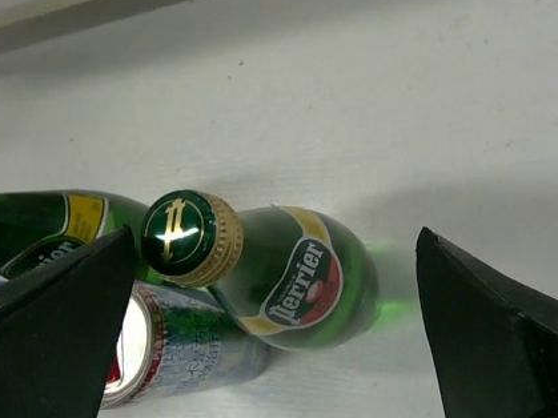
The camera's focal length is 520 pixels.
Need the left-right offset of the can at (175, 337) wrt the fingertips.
left: 0.042 meters
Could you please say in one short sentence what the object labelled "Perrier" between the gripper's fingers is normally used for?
It is normally used for holding a drink.
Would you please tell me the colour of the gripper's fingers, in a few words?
Black or very dark grey.
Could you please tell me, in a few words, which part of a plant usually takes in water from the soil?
The roots.
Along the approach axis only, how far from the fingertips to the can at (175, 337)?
0.005 meters
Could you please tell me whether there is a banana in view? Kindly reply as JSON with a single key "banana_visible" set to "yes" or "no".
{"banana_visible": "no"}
